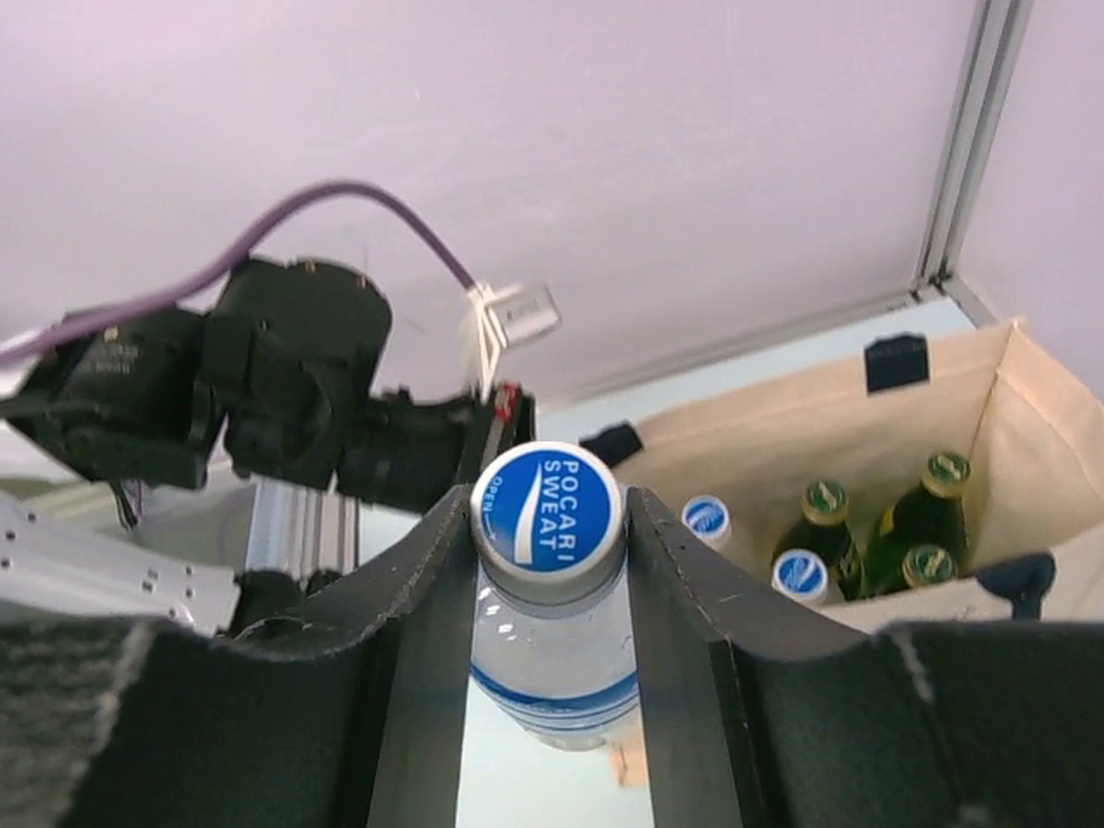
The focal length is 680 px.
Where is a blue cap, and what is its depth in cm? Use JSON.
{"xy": [545, 501], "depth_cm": 12.6}
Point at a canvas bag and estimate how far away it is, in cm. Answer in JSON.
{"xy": [997, 404], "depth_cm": 42.4}
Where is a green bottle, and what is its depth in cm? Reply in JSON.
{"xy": [821, 533], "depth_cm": 45.6}
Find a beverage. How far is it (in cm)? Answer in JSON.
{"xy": [554, 656], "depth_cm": 15.4}
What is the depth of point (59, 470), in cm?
31.4
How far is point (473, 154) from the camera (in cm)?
61.7
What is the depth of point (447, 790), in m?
0.100
